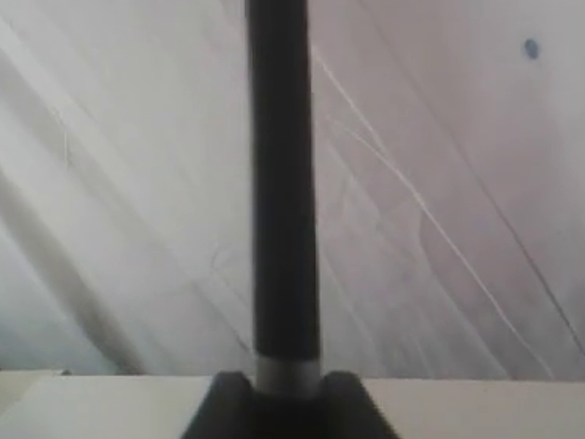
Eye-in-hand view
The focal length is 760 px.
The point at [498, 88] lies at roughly 0.403 meters from the camera.
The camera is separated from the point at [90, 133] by 0.744 meters.
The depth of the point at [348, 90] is 0.477 meters.
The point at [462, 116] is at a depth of 0.430 meters.
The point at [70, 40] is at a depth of 0.661 meters.
